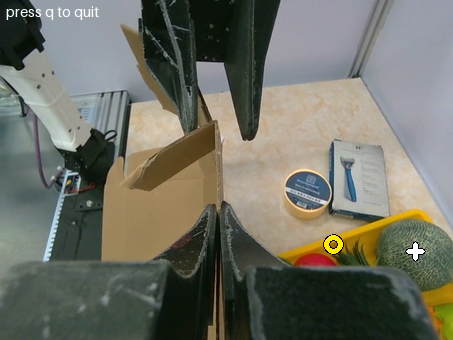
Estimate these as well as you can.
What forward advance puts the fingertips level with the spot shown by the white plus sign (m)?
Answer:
0.10 metres in the pointing direction.
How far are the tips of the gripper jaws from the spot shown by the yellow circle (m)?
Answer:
The spot shown by the yellow circle is 0.43 metres away.
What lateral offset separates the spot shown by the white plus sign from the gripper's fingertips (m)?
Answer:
Looks like 0.30 metres right.
